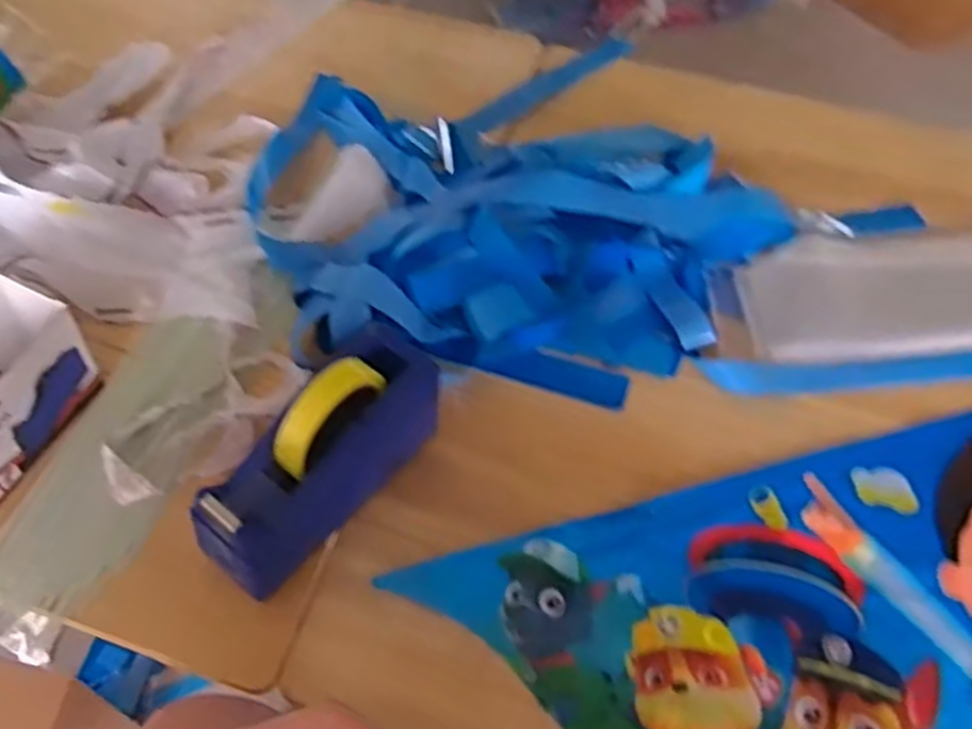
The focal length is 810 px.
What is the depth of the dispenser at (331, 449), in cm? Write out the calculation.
Endpoints: (423, 351), (218, 567)
Real size ~ 21.6 cm
Size in pixels = sqrt((423 - 218)**2 + (567 - 351)**2) = 298 px
Distance from the camera = focal length * real size / size in pixels = 810 * 21.6 / 298 = 58.7 cm
